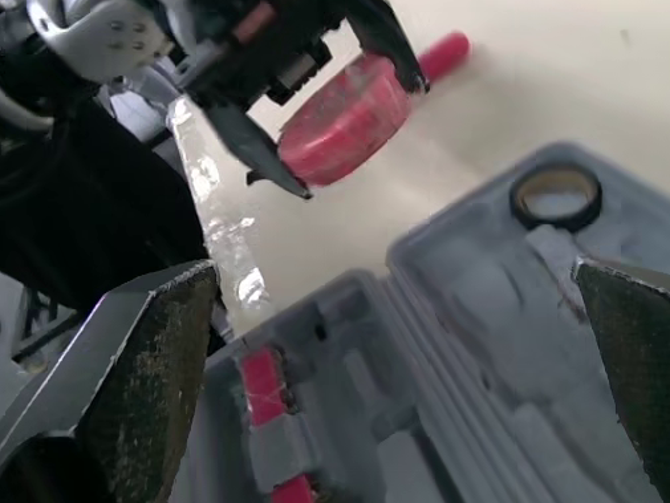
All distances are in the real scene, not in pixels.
Pixel <568, 234> and pixel <443, 493> sit about 0.13 m from each other.
Pixel <357, 124> has a depth from the camera of 0.17 m.
The depth of pixel <243, 479> is 0.24 m.
